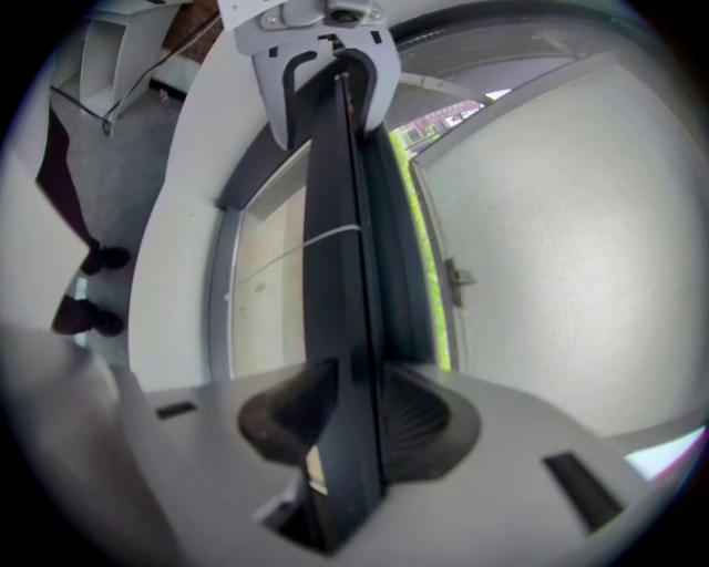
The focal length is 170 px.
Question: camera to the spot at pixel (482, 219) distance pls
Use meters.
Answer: About 0.326 meters.

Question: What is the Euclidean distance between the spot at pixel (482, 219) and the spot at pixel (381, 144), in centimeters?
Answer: About 33.1 centimeters.

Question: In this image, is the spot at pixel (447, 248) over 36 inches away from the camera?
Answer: No.

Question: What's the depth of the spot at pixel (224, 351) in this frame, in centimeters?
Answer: About 49.8 centimeters.

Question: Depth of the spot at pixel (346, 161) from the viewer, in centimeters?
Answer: About 14.2 centimeters.

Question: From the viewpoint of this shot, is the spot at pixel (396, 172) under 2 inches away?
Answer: No.

